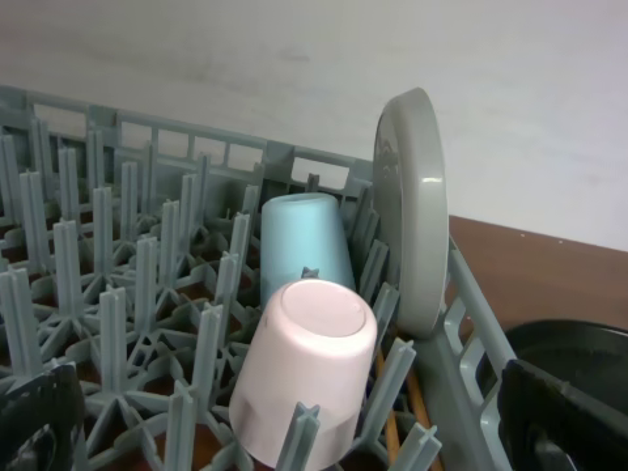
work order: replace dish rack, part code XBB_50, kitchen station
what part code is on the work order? XBB_50
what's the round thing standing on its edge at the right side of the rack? it's a pale grey dish, like a plate or shallow bowl, standing upright.
camera to the point near (411,209) distance pls
[centimetres] Round it. Digits only. 26
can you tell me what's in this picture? a grey plastic dish rack with rows of prongs holds an upside-down pink cup, an upside-down light blue cup and an upright pale dish, with a black round item off to the right and dark gripper fingers at the edges.
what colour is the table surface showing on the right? dark reddish brown
